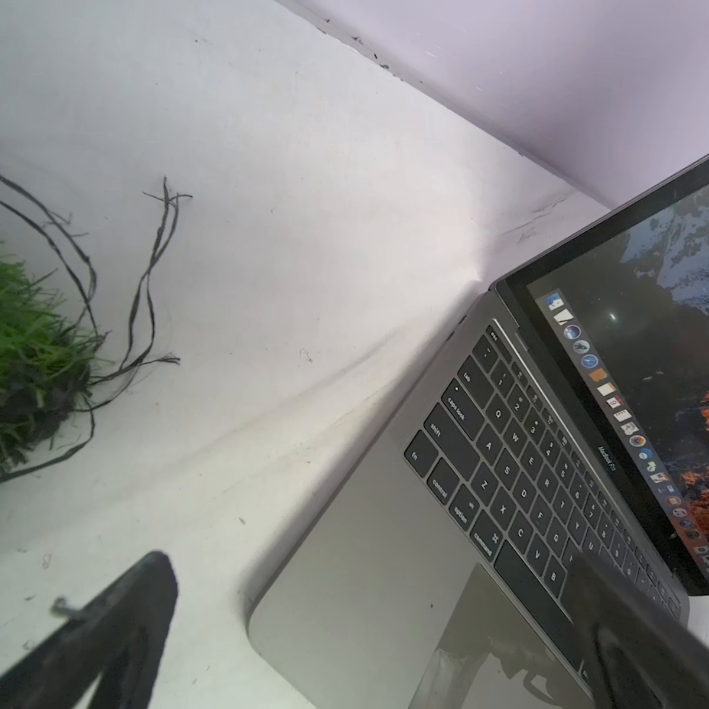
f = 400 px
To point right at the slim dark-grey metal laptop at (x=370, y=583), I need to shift 0.3 centimetres to the left and 8.2 centimetres down.
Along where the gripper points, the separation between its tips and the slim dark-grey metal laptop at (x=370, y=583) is 5.4 centimetres.
